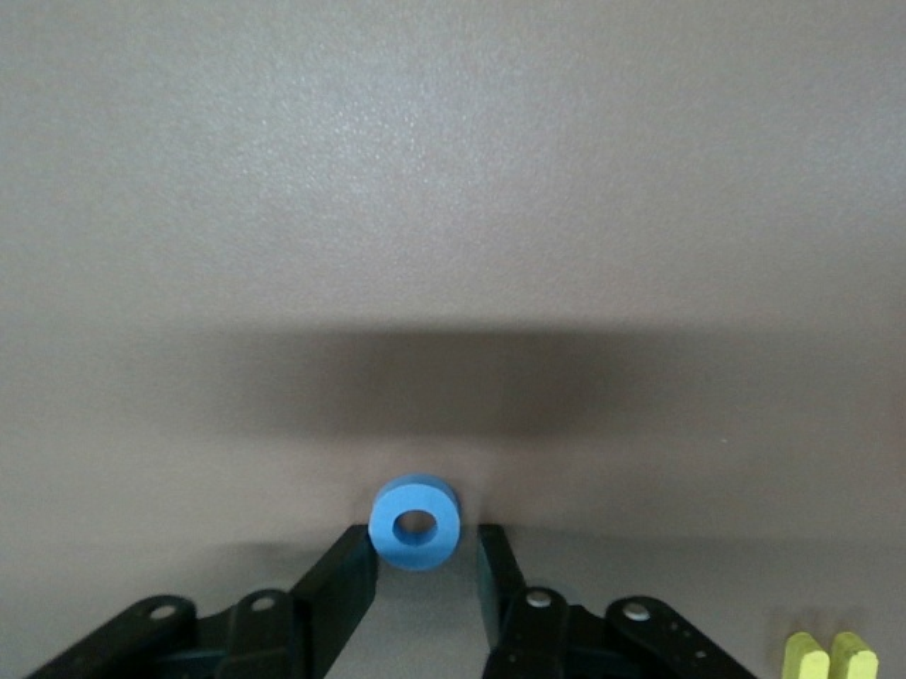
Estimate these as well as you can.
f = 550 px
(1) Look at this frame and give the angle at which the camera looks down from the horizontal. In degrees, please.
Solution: 82°.
